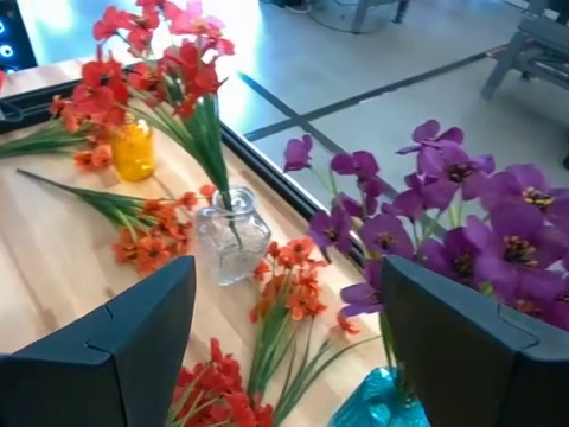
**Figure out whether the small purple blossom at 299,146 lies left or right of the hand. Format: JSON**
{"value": "right"}

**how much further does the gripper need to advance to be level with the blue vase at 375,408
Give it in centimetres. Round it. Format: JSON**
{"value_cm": 12}

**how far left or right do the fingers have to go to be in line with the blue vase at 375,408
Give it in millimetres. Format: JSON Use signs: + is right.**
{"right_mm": 75}

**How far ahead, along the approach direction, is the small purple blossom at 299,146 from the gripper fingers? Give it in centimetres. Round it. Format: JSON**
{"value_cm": 17}

